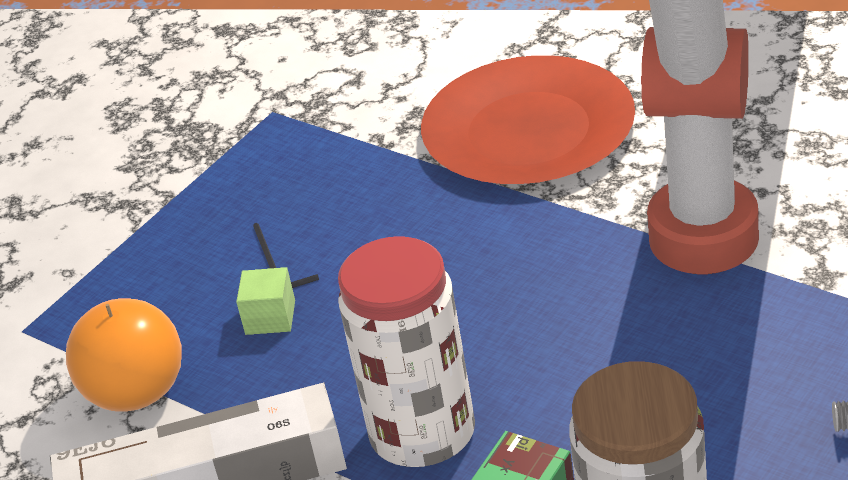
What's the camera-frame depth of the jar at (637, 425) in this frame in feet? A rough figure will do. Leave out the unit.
3
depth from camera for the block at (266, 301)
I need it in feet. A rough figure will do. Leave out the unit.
4
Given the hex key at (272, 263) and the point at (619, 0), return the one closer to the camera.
hex key at (272, 263)
